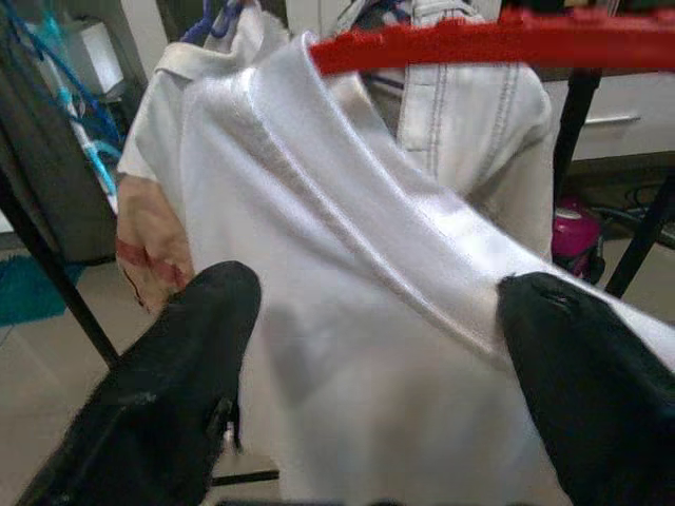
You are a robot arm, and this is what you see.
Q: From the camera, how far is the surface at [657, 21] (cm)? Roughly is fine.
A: That's 7cm.
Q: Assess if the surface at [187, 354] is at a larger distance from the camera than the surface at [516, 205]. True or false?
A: false
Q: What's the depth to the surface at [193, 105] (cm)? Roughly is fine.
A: It's 13cm away.
